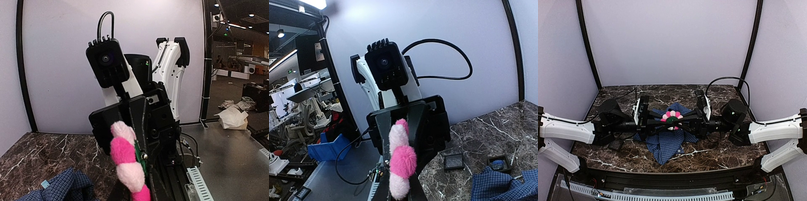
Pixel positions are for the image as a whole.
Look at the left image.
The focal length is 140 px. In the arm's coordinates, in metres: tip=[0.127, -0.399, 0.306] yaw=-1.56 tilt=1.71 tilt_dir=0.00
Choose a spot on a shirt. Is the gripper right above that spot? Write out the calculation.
Shirt: at (63, 188)
Where the gripper would land: (135, 175)
Gap right in the image ≈ -0.184 m
Gap up in the image ≈ 0.124 m (measured in the arm's xy plane; from this camera angle, the point appears below the landing spot)
Image right, in the arm's axes = (cos(yaw), sin(yaw)) = (cos(-1.56), sin(-1.56)) = (0.011, -1.000)
Image up, in the arm's axes = (-sin(yaw), cos(yaw)) = (1.000, 0.011)
Move = gap right × image right + gap up × image up = -0.184 × (0.011, -1.000) + 0.124 × (1.000, 0.011) = (0.122, 0.185) m
Target = tip + move = (0.127, -0.399) + (0.122, 0.185) = (0.249, -0.214) m
Length of the move = √(0.122² + 0.185²) = 0.222 m
Lined up (within 0.02 m)? 0.222 ≥ 0.02, so no
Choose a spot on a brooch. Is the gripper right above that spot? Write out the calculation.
Brooch: at (127, 161)
Where the gripper would land: (135, 175)
Gap right in the image ≈ -0.001 m
Gap up in the image ≈ -0.018 m (measured in the arm's xy plane; from this camera angle, the point appears above the landing spot)
Image right, in the arm's axes = (cos(yaw), sin(yaw)) = (cos(-1.56), sin(-1.56)) = (0.011, -1.000)
Image up, in the arm's axes = (-sin(yaw), cos(yaw)) = (1.000, 0.011)
Move = gap right × image right + gap up × image up = -0.001 × (0.011, -1.000) + (-0.018) × (1.000, 0.011) = (-0.018, 0.001) m
Target = tip + move = (0.127, -0.399) + (-0.018, 0.001) = (0.109, -0.398) m
Length of the move = √((-0.018)² + 0.001²) = 0.018 m
Lined up (within 0.02 m)? 0.018 < 0.02, so yes
